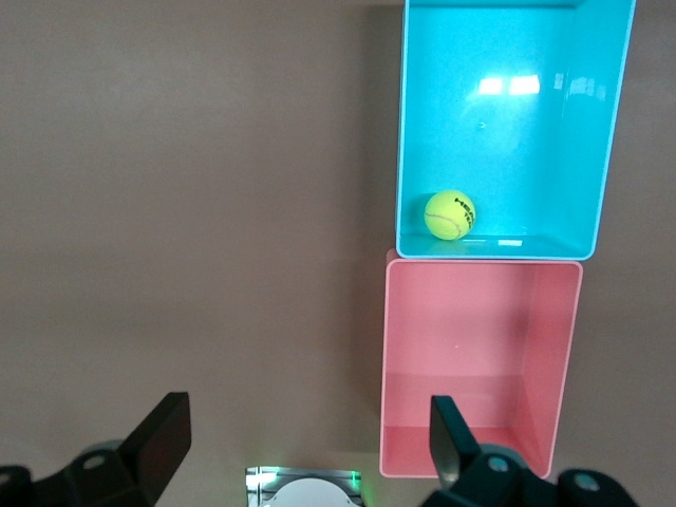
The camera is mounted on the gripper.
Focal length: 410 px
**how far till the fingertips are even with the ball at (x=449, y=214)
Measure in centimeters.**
Around 37.9 centimeters

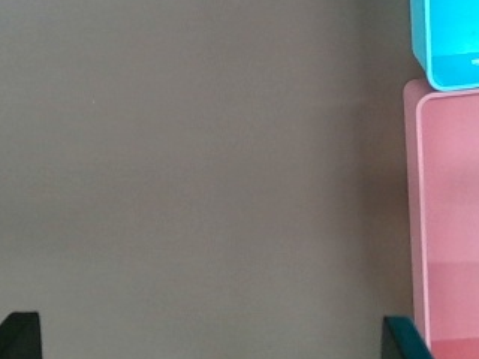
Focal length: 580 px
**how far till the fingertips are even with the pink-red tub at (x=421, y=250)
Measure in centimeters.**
Around 36.3 centimeters

